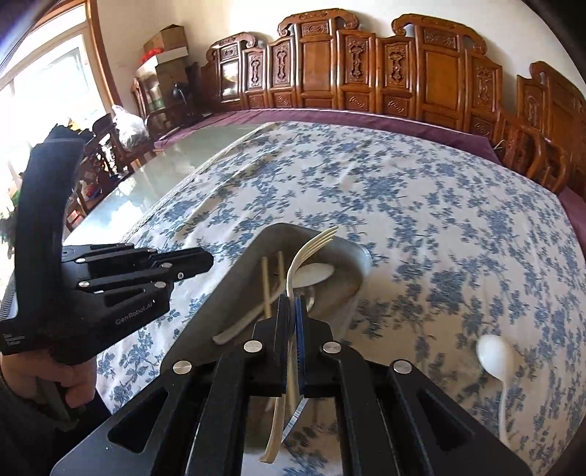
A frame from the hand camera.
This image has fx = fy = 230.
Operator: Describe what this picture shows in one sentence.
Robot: A black gripper reaches over a table where a grey tray holds several utensils, with carved wooden furniture in the background.
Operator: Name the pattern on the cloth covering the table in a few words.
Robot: blue floral print on white
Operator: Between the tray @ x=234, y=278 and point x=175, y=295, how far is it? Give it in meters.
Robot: I'd say 0.11 m.
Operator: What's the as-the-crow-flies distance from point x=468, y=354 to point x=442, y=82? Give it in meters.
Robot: Around 1.22 m, point to point.
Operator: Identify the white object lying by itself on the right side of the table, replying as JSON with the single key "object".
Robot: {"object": "spoon"}
